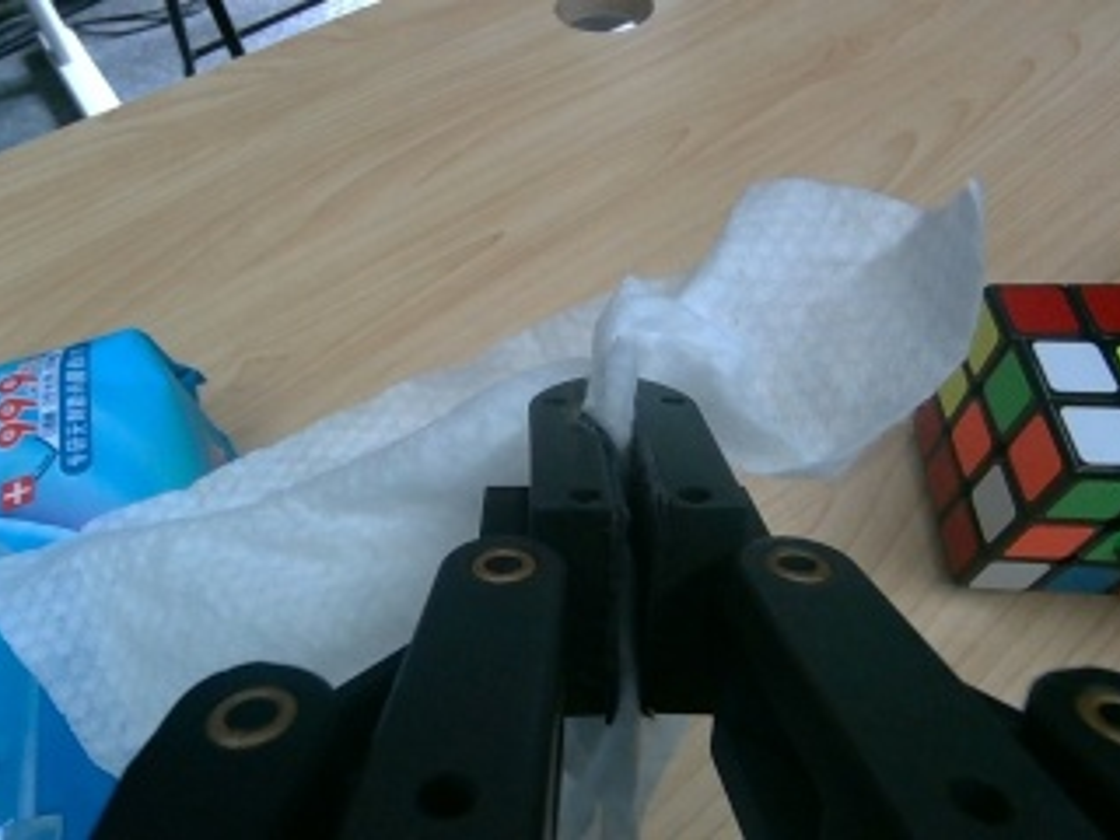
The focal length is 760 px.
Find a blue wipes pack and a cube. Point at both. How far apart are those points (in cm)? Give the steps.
Blue wipes pack: pixel (5, 428), depth ≈ 15.9 cm
Cube: pixel (1107, 428), depth ≈ 15.6 cm
Gap in the image plane ≈ 23.1 cm
Depth gap = 15.9 − 15.6 = 0.3 cm
Distance = √(gap in the image plane² + depth gap²) = √(23.1² + 0.3²) = 23.1 cm
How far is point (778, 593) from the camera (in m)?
0.07
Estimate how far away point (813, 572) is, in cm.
7.1
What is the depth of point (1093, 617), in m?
0.19
